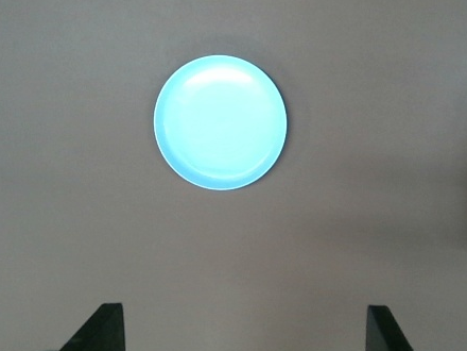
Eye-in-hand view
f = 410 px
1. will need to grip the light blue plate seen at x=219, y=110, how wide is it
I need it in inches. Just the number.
7.2
